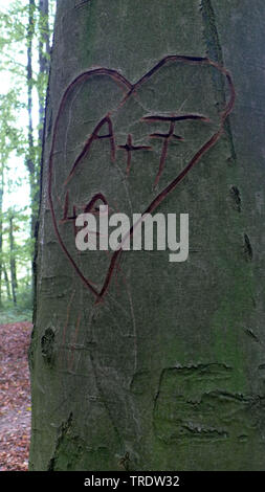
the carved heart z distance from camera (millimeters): 1001
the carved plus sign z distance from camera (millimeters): 985
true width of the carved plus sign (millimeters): 47
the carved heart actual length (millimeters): 344
